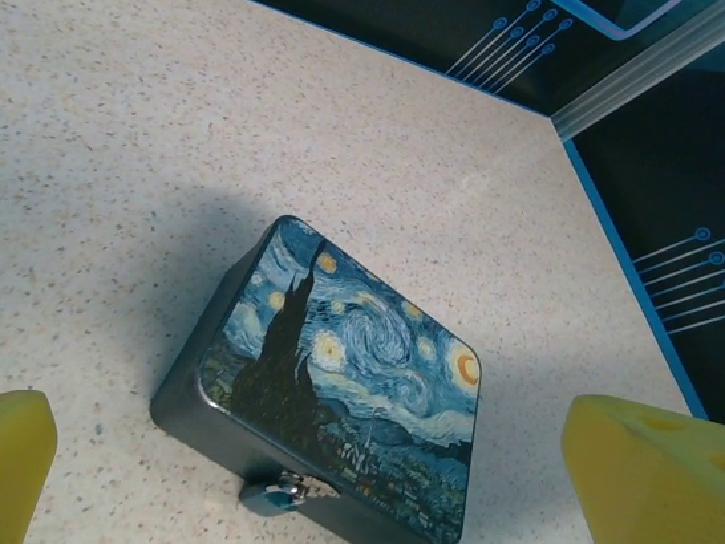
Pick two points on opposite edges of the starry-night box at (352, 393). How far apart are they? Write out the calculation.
Physical size ≈ 15.3 cm
Endpoints: (263, 513), (417, 308)
Size in pixels = √((417 - 263)² + (513 - 308)²) = 256 px
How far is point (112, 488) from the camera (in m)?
0.264
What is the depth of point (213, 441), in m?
0.269
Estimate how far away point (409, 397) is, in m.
0.301
